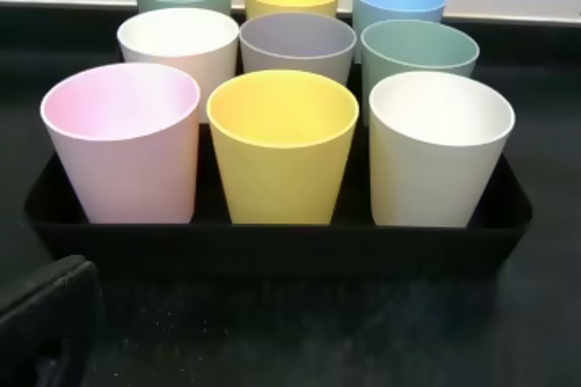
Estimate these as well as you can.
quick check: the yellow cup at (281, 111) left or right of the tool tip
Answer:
Left
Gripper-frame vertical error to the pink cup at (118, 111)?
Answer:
4.3 cm down
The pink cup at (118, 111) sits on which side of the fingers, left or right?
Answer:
Left
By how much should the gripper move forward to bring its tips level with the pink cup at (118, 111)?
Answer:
Approximately 18.8 cm
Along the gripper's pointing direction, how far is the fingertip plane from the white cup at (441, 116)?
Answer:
Approximately 21.0 cm
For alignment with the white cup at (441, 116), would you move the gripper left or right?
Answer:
Right
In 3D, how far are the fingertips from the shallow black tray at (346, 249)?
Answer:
Approximately 17.6 cm
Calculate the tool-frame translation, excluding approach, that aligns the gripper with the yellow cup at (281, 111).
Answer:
3.6 cm left and 4.5 cm down
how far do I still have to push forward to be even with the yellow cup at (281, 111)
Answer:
Approximately 19.8 cm
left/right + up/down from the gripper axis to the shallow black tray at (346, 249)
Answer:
0.2 cm right and 9.8 cm down
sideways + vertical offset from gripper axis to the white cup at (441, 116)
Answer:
5.4 cm right and 5.1 cm down
